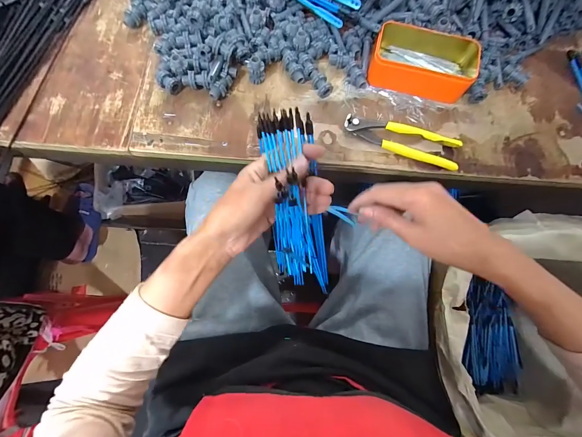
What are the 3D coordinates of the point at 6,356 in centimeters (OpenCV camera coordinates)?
(-53.2, 25.8, 52.8)

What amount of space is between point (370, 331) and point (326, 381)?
0.350 ft

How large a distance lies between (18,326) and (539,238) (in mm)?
951

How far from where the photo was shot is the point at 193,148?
0.393m

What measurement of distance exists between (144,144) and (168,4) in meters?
0.232

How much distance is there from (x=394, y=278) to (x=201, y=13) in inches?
19.22

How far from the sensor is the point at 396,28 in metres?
0.411

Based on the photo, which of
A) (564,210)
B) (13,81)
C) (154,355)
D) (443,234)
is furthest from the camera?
(564,210)

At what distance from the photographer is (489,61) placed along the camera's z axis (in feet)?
1.393

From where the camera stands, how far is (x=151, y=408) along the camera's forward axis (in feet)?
1.300

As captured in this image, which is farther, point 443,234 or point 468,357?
point 468,357

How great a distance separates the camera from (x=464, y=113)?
0.422 metres

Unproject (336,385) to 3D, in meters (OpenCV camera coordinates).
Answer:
(0.064, 0.232, 0.392)

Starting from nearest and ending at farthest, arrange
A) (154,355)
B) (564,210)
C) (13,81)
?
(154,355), (13,81), (564,210)

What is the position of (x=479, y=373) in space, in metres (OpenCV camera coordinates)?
(0.471, 0.385, 0.701)

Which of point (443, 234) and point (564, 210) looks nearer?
point (443, 234)

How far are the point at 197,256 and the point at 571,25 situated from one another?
2.107 feet

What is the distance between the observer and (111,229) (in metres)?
1.061

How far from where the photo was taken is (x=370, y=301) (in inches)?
17.69

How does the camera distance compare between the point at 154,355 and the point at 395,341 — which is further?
the point at 395,341

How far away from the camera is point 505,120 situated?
417mm

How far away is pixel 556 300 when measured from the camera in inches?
9.93

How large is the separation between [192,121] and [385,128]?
279mm
